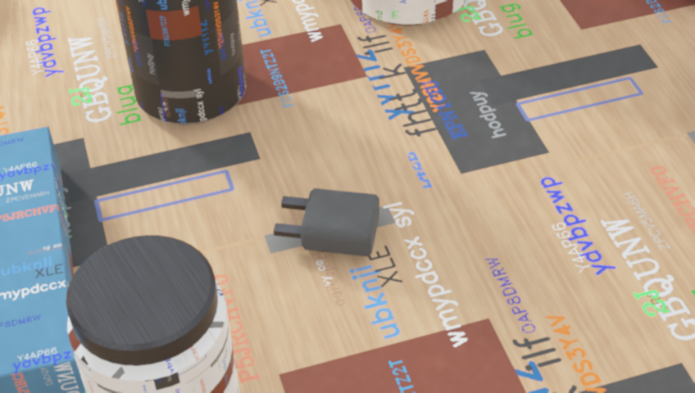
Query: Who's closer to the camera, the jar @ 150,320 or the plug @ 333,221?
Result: Should be the jar.
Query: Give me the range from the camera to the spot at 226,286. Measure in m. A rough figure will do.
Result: That's 0.65 m.
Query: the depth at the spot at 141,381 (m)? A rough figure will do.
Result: About 0.50 m.
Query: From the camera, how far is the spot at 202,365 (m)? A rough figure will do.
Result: 0.51 m.
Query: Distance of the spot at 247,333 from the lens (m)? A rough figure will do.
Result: Its depth is about 0.63 m.
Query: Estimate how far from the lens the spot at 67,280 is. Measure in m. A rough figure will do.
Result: Approximately 0.61 m.
